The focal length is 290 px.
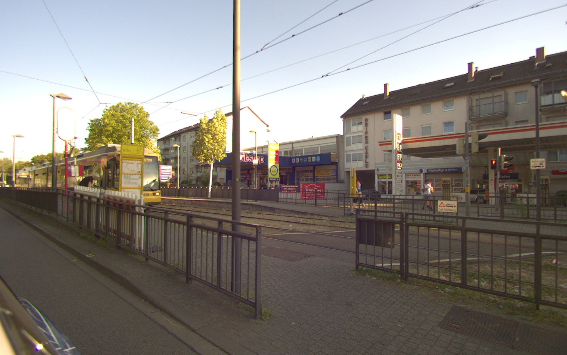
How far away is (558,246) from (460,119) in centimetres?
3132

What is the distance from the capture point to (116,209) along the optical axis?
19.7 feet

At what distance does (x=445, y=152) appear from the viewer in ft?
88.2

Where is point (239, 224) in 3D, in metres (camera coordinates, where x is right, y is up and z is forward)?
(-1.43, -1.68, 10.75)

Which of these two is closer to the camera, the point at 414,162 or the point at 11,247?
the point at 11,247

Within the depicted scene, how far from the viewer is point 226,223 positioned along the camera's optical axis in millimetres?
11019

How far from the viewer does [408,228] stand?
372 inches

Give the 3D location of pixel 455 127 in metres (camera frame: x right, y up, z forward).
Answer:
(20.19, 5.50, 33.69)

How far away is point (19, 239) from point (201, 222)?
541cm

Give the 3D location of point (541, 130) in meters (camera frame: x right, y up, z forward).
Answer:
(16.12, 2.72, 18.12)

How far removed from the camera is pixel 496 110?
31090 millimetres

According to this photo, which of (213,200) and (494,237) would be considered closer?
(494,237)

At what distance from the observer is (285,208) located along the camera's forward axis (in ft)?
49.7

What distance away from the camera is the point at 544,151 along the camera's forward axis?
26242mm

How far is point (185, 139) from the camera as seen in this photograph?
76.2m

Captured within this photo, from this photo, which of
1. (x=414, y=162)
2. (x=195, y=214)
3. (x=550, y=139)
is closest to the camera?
(x=195, y=214)

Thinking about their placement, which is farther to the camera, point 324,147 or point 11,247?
point 324,147

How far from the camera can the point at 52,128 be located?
11.2m

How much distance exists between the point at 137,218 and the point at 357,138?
1577 inches

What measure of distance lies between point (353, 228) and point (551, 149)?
1070 inches

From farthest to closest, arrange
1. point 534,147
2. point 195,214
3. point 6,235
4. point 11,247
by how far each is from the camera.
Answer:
1. point 534,147
2. point 195,214
3. point 6,235
4. point 11,247

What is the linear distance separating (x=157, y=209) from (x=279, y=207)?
10990 mm

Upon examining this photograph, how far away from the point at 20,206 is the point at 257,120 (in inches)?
2125
